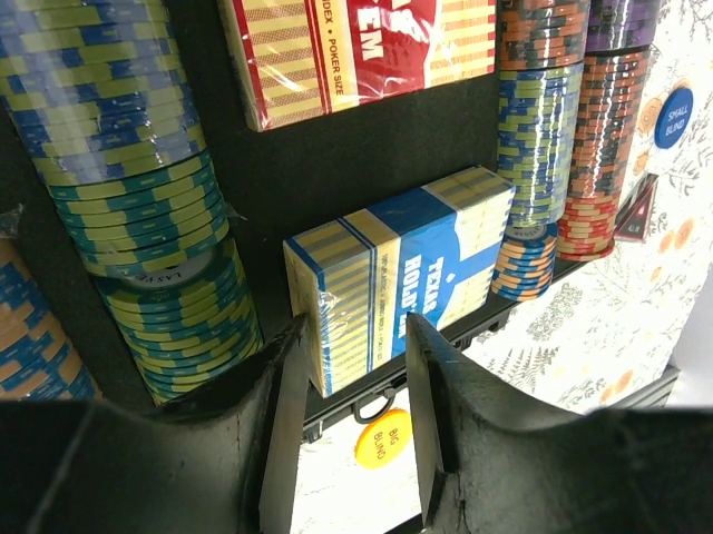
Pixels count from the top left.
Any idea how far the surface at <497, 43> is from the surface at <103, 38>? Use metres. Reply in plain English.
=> The segment joining the surface at <497, 43> and the surface at <103, 38> has a length of 0.134 meters.
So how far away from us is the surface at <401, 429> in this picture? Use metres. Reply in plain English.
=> The camera's distance to the surface at <401, 429> comes out to 0.315 meters.
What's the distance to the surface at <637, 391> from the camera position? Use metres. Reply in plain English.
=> The scene depth at the surface at <637, 391> is 0.609 meters.
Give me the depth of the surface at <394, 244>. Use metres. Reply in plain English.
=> From the viewpoint of this photo, the surface at <394, 244> is 0.142 meters away.
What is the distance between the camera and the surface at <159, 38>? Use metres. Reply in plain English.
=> The camera sees the surface at <159, 38> at a depth of 0.096 meters.
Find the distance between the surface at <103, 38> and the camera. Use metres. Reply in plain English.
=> The camera's distance to the surface at <103, 38> comes out to 0.086 meters.
